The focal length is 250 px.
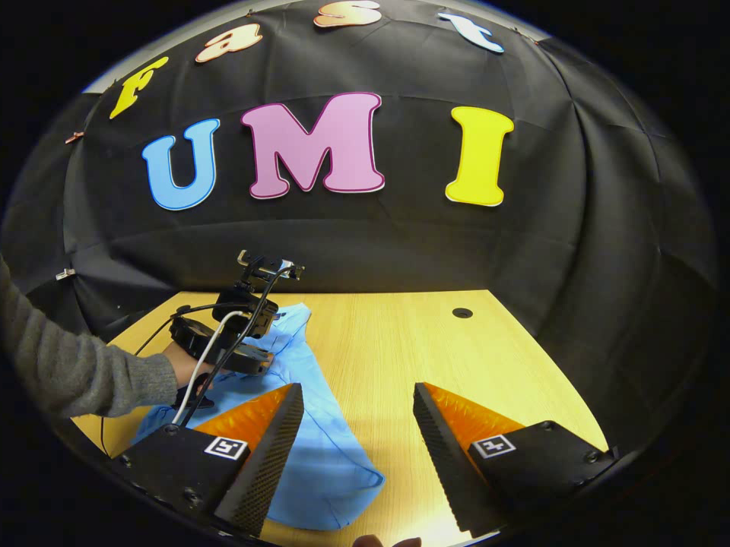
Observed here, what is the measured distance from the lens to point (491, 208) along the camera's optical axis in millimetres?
567

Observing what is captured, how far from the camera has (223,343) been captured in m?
0.26

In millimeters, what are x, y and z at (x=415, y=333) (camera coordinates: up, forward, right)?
(-145, 496, 108)

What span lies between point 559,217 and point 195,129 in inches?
43.18

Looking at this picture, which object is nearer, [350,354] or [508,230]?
[350,354]

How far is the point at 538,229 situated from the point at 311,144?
674 mm

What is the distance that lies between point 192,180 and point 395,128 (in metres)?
0.56

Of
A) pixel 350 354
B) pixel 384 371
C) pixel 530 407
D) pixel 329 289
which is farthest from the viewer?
pixel 329 289

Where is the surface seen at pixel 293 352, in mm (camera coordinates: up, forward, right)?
(-171, 432, -136)

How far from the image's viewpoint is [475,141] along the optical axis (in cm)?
47.7

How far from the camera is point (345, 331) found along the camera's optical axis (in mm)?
519

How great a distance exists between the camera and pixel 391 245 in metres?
0.63

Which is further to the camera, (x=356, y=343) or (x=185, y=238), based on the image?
(x=185, y=238)

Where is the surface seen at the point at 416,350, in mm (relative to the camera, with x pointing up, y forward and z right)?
(-166, 436, 99)

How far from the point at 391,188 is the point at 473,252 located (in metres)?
0.30

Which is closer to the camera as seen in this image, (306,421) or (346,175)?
(306,421)

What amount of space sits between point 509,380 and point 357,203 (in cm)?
53.6

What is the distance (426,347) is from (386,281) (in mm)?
290

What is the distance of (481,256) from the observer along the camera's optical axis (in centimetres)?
64.0

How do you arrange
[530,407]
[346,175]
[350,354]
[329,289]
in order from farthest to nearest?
[329,289]
[346,175]
[350,354]
[530,407]

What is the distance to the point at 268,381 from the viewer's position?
353mm

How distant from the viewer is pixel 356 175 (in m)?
0.53

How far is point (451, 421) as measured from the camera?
9.4cm
